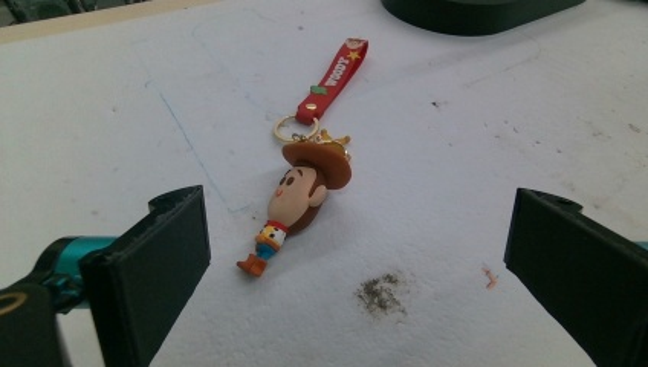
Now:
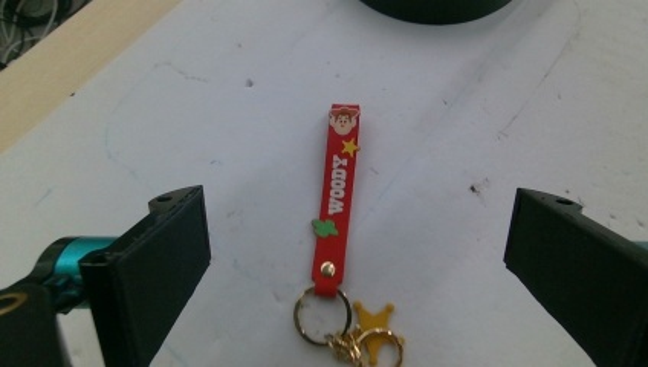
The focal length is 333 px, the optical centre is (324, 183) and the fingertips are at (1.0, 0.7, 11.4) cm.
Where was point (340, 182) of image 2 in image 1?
[339, 71]
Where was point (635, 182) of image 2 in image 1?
[559, 130]
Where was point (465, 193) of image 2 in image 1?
[427, 104]
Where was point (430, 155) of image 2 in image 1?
[409, 82]
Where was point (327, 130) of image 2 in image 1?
[341, 45]
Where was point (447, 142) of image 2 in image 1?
[423, 80]
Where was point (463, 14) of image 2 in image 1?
[455, 29]
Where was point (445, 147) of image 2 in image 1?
[421, 81]
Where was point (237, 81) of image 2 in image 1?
[293, 26]
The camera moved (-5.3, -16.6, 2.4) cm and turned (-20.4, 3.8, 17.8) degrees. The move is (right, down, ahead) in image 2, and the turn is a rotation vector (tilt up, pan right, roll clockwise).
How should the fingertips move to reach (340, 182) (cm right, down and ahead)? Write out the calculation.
In image 1: (339, 71)
Lens distortion: small
Corrected for the turn = (339, 71) rotated by (20.4, -3.8, -17.8) degrees = (254, -80)
Parallax in y = -80 - 182 = -262 px
Pixels from centre = -80 - 183 = -263 px
Depth = (focal length · move down - pixels from centre · move ahead) / parallax = (333 · (-16.6) - (-263) · 2.4) / (-262) = (-5527.8 - (-631.2)) / (-262) = -4896.6 / (-262) = 18.7 cm
Right of the camera = (x - centre x) · depth / focal length = (340 - 324) · 18.7 / 333 = 0.9 cm
Down from the camera = (y - centre y) · depth / focal length = (182 - 183) · 18.7 / 333 = -0.1 cm
Offset = (right, down, depth) - fingertips = (0.9, -0.1, 18.7) - (1.0, 0.7, 11.4) = (-0.1, -0.8, 7.3) cm
Between the fingers? no
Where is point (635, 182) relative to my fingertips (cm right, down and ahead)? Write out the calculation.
In image 1: (559, 130)
Lens distortion: small
Corrected for the turn = (559, 130) rotated by (20.4, -3.8, -17.8) degrees = (514, -78)
Parallax in y = -78 - 182 = -260 px
Pixels from centre = -78 - 183 = -261 px
Depth = (focal length · move down - pixels from centre · move ahead) / parallax = (333 · (-16.6) - (-261) · 2.4) / (-260) = (-5527.8 - (-626.4)) / (-260) = -4901.4 / (-260) = 18.9 cm
Right of the camera = (x - centre x) · depth / focal length = (635 - 324) · 18.9 / 333 = 17.7 cm
Down from the camera = (y - centre y) · depth / focal length = (182 - 183) · 18.9 / 333 = -0.1 cm
Offset = (right, down, depth) - fingertips = (17.7, -0.1, 18.9) - (1.0, 0.7, 11.4) = (16.7, -0.8, 7.5) cm
Between the fingers? no
